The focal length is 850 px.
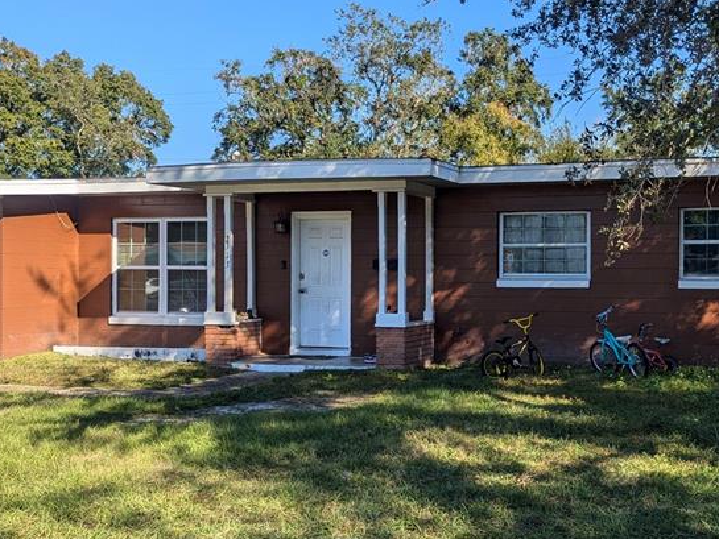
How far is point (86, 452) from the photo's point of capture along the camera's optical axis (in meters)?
7.08

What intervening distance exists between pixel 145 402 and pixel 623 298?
21.9 feet

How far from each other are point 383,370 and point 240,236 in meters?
3.45

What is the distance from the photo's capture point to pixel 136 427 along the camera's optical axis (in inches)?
317

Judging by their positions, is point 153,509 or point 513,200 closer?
point 153,509

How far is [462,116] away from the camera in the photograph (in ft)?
100

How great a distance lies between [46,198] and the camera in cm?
1437

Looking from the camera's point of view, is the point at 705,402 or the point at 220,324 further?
the point at 220,324

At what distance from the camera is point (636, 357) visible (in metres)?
10.9

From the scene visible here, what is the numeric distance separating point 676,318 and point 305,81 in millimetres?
23252

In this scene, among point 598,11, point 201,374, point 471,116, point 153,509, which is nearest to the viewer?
point 153,509

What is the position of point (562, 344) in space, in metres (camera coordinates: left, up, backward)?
(-3.00, -1.11, -12.36)

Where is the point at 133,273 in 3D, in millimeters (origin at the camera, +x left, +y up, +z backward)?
(3666, -66, -14465)

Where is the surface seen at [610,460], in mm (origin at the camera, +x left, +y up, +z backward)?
(-1914, -1463, -6354)

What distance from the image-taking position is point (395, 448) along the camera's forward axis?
6890mm

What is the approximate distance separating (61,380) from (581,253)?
7408 millimetres

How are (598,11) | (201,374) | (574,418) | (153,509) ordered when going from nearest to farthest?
(153,509) < (598,11) < (574,418) < (201,374)

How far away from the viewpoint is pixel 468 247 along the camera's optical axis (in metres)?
12.9

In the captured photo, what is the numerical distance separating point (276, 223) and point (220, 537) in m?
8.97

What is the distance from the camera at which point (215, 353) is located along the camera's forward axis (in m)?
13.1

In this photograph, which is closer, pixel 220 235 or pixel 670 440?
pixel 670 440

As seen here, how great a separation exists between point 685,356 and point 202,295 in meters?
7.59

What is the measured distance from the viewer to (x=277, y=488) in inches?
230
